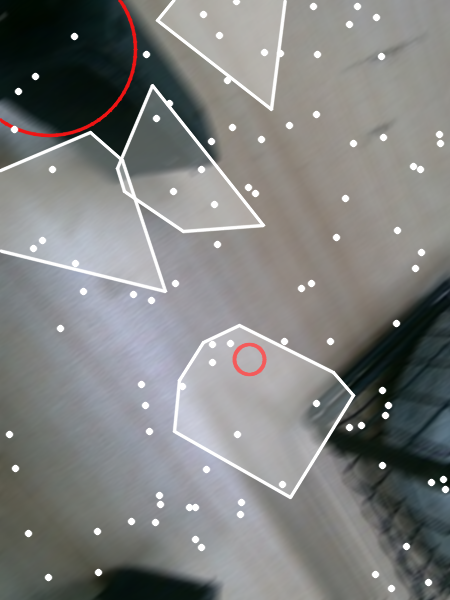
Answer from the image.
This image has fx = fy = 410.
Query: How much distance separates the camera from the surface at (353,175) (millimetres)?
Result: 132
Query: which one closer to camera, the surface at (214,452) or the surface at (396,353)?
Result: surface at (214,452)
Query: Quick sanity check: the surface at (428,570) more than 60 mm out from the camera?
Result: yes
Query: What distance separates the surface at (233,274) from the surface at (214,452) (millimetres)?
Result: 48
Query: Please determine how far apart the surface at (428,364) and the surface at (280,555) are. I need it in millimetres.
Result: 70
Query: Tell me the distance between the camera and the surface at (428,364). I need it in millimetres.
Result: 114
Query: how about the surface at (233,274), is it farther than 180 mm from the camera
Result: no
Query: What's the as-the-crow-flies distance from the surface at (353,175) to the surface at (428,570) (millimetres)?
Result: 136
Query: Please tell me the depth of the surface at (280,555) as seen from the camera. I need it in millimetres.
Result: 113
